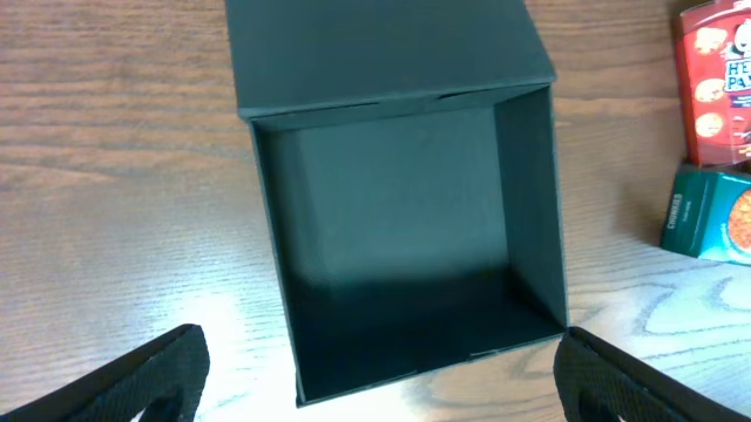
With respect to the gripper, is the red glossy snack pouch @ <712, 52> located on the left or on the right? right
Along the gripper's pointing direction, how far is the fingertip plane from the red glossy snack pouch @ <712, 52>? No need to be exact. 28 cm
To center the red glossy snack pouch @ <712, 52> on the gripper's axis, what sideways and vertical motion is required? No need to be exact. 28 cm to the right; 5 cm up
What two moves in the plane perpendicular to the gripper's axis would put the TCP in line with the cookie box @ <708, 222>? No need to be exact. 29 cm to the right; 8 cm down
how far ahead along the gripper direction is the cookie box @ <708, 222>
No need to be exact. 23 cm
